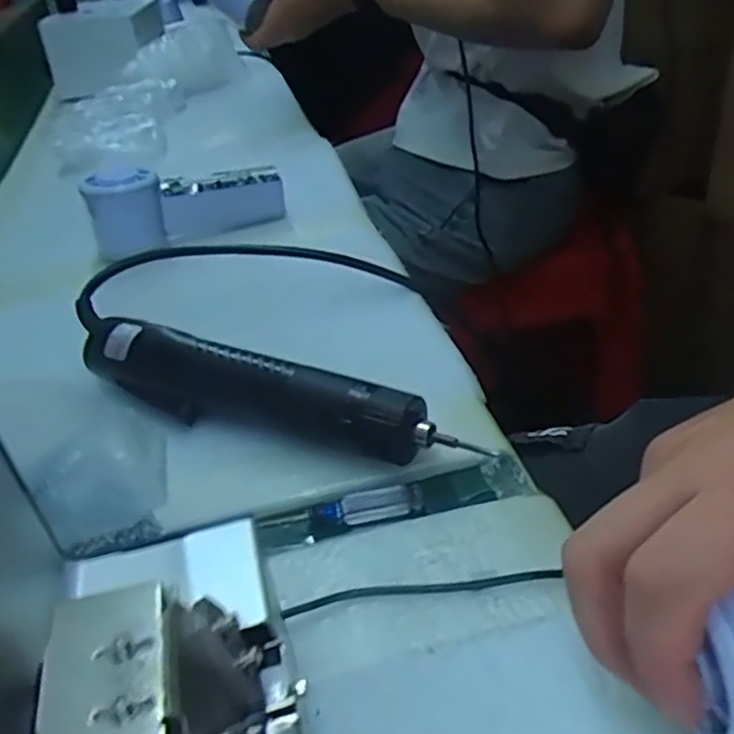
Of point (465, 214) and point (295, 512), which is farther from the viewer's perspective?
point (465, 214)

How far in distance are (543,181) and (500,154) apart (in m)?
0.070

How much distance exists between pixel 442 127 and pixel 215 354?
1.887 feet

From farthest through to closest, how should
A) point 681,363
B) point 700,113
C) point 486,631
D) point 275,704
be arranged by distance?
1. point 681,363
2. point 700,113
3. point 486,631
4. point 275,704

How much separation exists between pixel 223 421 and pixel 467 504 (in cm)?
13.3

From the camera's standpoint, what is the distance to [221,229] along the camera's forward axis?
1.933 feet

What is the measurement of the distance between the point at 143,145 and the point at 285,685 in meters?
0.702

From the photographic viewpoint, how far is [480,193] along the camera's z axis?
0.821 metres

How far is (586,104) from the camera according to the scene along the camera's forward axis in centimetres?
80.3

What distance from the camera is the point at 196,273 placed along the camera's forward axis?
476 millimetres

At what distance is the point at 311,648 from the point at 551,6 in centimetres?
56.4

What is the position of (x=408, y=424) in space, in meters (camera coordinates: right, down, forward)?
(0.019, 0.026, 0.325)

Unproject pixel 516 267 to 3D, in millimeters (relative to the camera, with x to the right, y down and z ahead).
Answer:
(187, -124, 896)

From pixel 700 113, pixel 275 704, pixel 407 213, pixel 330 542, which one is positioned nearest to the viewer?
pixel 275 704

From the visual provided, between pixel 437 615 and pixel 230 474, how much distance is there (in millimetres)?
129

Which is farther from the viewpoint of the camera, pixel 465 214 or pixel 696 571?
pixel 465 214

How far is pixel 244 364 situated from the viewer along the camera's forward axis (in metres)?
0.358

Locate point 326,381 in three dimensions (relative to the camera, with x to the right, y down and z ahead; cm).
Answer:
(-1.9, 0.7, 34.2)

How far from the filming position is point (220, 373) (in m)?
0.366

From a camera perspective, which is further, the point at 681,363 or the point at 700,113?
the point at 681,363

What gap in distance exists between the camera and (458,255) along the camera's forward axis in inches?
33.45

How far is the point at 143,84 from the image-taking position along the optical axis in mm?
934

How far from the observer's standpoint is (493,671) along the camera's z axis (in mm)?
250
